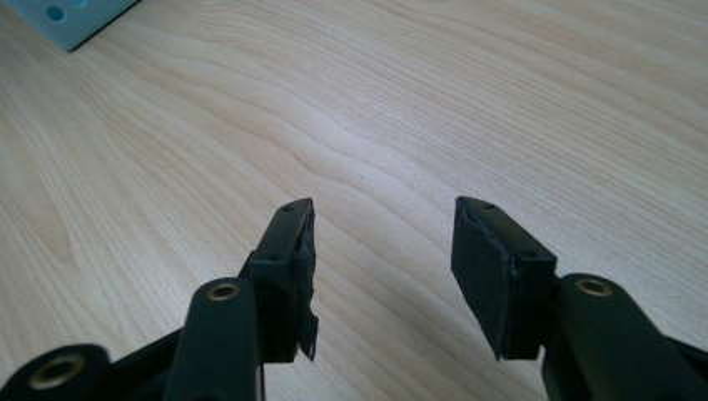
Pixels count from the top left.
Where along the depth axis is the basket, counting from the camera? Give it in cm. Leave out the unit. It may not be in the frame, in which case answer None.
22.9

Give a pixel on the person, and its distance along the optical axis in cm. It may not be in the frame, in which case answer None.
None

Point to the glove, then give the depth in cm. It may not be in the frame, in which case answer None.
None

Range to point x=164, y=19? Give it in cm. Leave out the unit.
24.1

